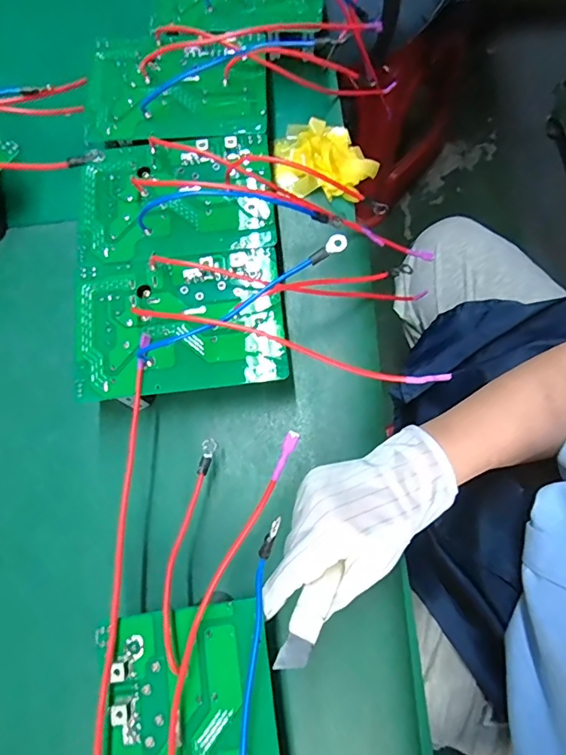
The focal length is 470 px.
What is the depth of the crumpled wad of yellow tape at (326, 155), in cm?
44.1
